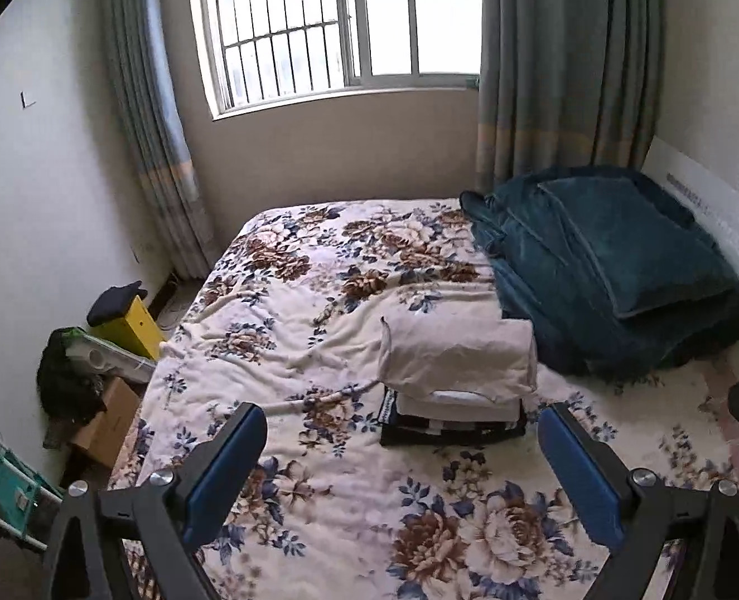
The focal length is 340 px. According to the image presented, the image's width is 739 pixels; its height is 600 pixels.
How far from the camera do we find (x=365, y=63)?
1331mm

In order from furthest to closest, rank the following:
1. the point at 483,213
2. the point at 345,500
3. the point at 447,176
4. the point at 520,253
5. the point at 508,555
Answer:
the point at 447,176, the point at 483,213, the point at 520,253, the point at 345,500, the point at 508,555

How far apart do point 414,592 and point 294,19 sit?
2.15m

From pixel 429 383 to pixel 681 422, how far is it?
0.69 m

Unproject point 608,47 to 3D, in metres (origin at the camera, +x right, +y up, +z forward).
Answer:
(0.975, 1.095, 0.871)

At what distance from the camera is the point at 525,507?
1.720ft

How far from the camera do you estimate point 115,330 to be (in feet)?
4.27

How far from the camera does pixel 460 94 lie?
1276 millimetres

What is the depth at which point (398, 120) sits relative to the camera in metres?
1.40

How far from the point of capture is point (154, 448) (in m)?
0.68

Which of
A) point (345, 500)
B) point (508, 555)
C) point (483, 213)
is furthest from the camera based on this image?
point (483, 213)

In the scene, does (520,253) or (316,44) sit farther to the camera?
(316,44)

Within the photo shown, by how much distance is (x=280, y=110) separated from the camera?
142.0 cm

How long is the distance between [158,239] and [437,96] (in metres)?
1.77

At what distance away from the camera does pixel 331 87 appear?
4.901ft

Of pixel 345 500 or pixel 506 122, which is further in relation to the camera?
pixel 506 122

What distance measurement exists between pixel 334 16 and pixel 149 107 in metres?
1.01

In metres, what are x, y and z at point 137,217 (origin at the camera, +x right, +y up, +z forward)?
(-1.370, 0.480, 1.625)

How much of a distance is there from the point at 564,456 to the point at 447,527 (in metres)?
0.56

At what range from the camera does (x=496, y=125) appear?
1245mm

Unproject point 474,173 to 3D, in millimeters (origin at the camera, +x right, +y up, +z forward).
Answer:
(495, 610, 1502)

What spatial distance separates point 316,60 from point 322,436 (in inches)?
66.19
